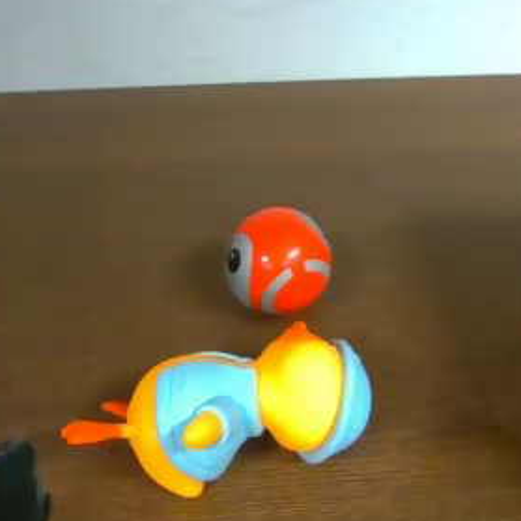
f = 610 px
What width must the gripper clear to close on the red ball seen at (281,253) in centimeters?
About 5.5 centimeters.
checking depth order, the orange-and-blue duck toy seen at (213,396) or the red ball seen at (281,253) nearer the camera?
The orange-and-blue duck toy.
